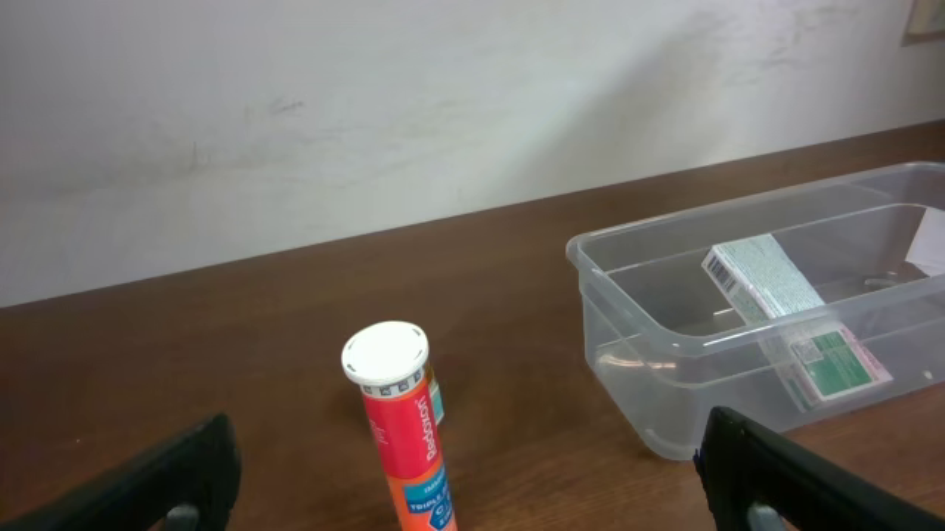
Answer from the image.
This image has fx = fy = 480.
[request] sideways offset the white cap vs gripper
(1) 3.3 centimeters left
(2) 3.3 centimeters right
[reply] 1
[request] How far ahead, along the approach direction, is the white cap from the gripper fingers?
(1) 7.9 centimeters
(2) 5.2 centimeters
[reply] 1
